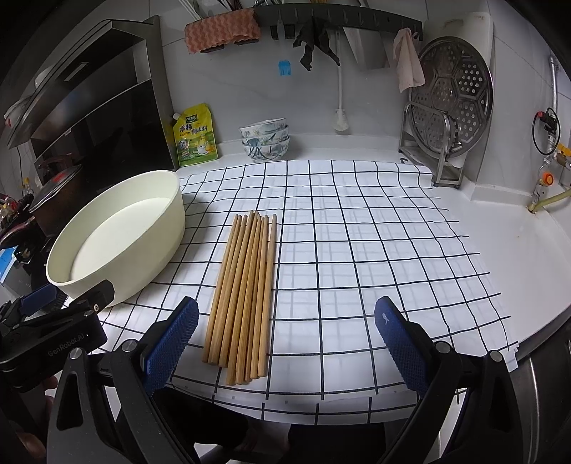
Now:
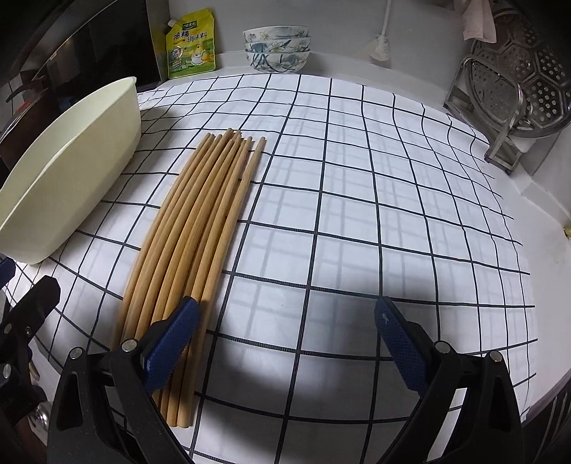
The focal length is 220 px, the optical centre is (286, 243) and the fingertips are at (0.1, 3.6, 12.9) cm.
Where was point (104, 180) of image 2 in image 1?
[173, 246]
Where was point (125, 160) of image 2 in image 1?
[182, 234]
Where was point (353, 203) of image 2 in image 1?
[335, 244]
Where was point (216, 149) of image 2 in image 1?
[247, 225]
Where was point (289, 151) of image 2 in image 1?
[292, 220]
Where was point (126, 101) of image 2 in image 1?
[178, 190]
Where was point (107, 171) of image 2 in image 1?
[174, 240]
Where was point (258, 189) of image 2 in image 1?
[279, 245]
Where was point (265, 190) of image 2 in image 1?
[283, 245]
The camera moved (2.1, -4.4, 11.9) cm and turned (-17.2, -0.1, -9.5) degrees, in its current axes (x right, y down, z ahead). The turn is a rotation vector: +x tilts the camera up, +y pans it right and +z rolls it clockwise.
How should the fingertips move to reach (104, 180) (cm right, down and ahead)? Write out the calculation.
Match in image 1: (173, 246)
Lens distortion: too large to triangulate
Depth ≈ 14.8 cm
Right of the camera ≈ -17.3 cm
Down from the camera ≈ -6.0 cm
From the fingertips = (right, down, depth) - fingertips = (-17.3, -6.0, 14.8) - (0.1, 3.6, 12.9) = (-17.4, -9.6, 1.9) cm
Between the fingers? no
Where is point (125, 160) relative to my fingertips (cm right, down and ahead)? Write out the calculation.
Match in image 1: (182, 234)
Lens distortion: too large to triangulate
Depth ≈ 17.2 cm
Right of the camera ≈ -17.0 cm
Down from the camera ≈ -8.7 cm
From the fingertips = (right, down, depth) - fingertips = (-17.0, -8.7, 17.2) - (0.1, 3.6, 12.9) = (-17.1, -12.3, 4.3) cm
Between the fingers? no
